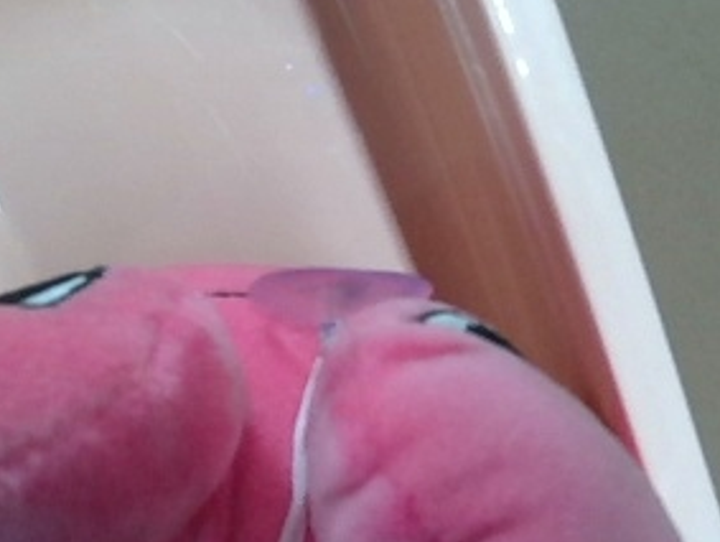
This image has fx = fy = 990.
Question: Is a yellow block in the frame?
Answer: no

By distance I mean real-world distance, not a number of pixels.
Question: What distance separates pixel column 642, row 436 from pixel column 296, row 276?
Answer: 80 mm

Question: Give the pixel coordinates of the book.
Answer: I can't spot any book.

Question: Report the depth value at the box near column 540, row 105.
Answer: 183 mm

